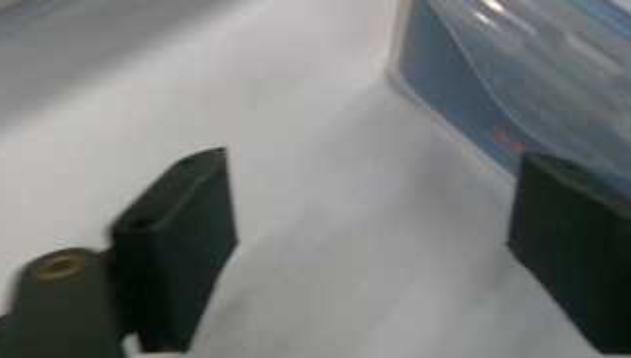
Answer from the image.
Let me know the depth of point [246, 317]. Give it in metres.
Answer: Around 0.119 meters.
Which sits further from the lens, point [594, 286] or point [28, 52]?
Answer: Point [28, 52].
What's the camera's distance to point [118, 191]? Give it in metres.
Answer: Around 0.136 meters.
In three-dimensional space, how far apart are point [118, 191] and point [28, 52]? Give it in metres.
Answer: Around 0.068 meters.
